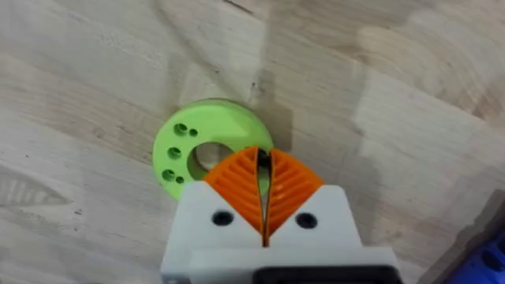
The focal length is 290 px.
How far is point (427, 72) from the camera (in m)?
0.197
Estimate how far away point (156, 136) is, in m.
0.221
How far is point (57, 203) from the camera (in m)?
0.250
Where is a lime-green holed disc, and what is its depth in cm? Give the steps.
Pixel: (189, 146)
Opposite edges: (153, 168), (254, 113)
Size in the image = sqrt((254 - 153)**2 + (168 - 113)**2) = 115 px
Actual size ~ 8.3 cm
Depth = focal length * actual size / size in the image = 290 * 8.3 / 115 = 20.9 cm
